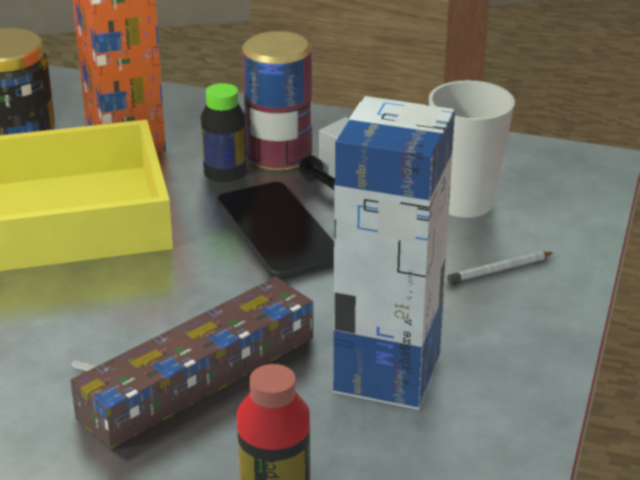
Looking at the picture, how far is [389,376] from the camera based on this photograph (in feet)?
3.318

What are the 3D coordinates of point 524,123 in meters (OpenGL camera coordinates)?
(0.513, 0.292, -3.390)

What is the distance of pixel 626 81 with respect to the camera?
141.26 inches

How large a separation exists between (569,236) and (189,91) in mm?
468

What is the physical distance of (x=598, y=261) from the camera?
1.189 metres

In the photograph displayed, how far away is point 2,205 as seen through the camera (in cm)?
126.2

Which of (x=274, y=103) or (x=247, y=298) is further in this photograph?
(x=274, y=103)

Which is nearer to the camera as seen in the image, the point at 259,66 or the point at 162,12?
the point at 259,66

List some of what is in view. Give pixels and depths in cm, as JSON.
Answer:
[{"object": "box", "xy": [390, 248], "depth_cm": 95.0}, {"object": "can", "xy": [277, 99], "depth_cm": 127.5}]

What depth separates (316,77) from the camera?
97.74 inches

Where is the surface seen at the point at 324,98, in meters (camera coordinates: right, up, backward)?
(0.008, 0.262, -2.501)

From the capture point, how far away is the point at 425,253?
3.094ft

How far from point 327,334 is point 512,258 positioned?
190 millimetres

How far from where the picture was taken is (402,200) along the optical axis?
0.926 metres

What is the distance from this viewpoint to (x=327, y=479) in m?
0.957

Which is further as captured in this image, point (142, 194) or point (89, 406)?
point (142, 194)

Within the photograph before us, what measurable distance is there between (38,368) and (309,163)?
357 millimetres

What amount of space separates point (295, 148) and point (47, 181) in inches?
9.47
